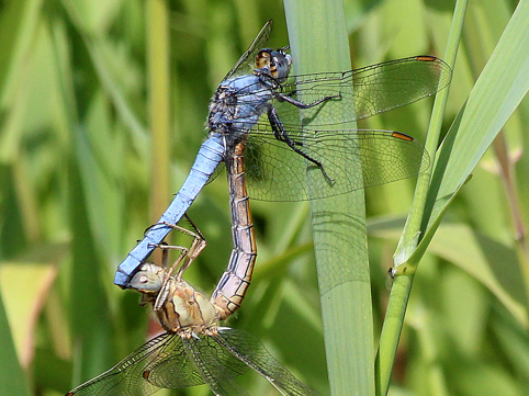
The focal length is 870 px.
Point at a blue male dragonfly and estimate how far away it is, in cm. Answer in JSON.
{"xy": [295, 139], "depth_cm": 12.8}
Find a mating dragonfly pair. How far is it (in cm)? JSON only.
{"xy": [273, 170], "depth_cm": 13.6}
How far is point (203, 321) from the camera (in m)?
0.132
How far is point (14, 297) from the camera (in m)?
0.151
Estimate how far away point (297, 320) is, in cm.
14.1
